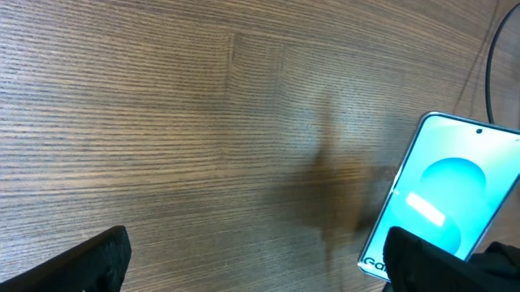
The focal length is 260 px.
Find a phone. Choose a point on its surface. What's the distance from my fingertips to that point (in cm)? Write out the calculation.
Where the fingertips would meet: pixel (258, 240), depth ≈ 9.5 cm
Phone: pixel (456, 179), depth ≈ 17.1 cm
Ahead = object depth - fingertip depth = 17.1 - 9.5 = 7.6 cm
Right of the fingertips ≈ 12.9 cm
Down from the fingertips ≈ -1.2 cm
Straight-line distance = sqrt(ahead^2 + right^2 + down^2) = sqrt(7.6^2 + 12.9^2 + (-1.2)^2) = 15.0 cm
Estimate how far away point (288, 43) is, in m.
0.181
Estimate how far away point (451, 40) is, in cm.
26.3
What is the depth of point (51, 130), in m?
0.131
